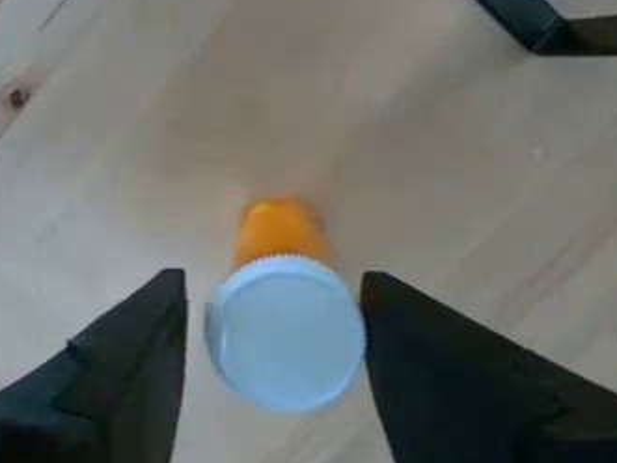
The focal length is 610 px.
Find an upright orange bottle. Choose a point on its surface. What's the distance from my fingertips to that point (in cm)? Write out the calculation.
Where the fingertips would meet: pixel (285, 301), depth ~ 11.0 cm
Upright orange bottle: pixel (280, 312), depth ~ 9.8 cm
Ahead = object depth - fingertip depth = 9.8 - 11.0 = -1.2 cm
Right of the fingertips ~ -0.2 cm
Down from the fingertips ~ 0.0 cm
Straight-line distance = sqrt(ahead**2 + right**2 + down**2) = sqrt((-1.2)**2 + (-0.2)**2 + 0.0**2) = 1.2 cm
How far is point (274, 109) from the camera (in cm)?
14.6
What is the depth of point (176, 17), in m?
0.142
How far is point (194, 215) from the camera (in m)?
0.152
